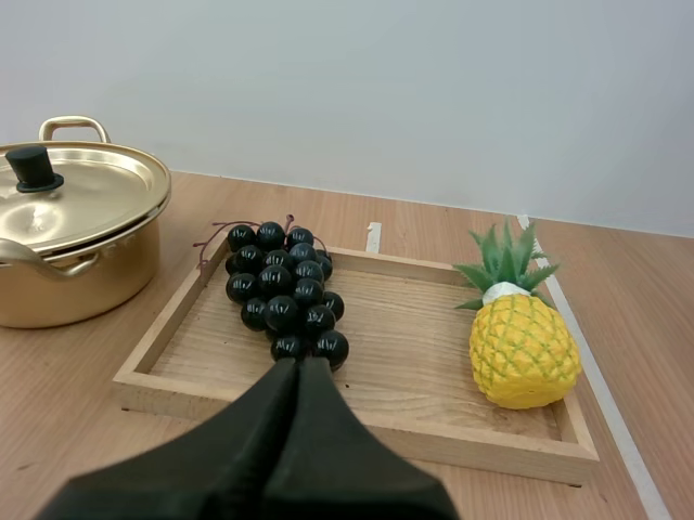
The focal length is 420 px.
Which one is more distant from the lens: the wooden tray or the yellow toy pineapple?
The wooden tray
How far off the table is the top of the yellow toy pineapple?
7.1cm
